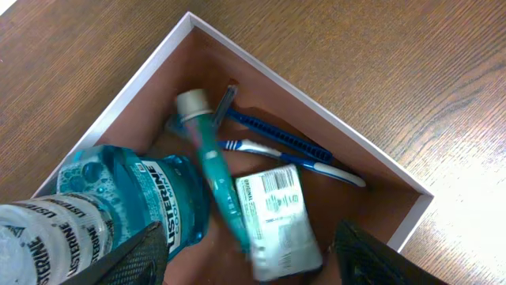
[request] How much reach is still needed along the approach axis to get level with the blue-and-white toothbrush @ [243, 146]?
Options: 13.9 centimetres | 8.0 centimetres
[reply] 13.9 centimetres
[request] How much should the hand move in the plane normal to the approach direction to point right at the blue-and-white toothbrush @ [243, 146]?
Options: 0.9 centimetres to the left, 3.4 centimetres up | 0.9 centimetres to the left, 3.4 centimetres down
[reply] 0.9 centimetres to the left, 3.4 centimetres down
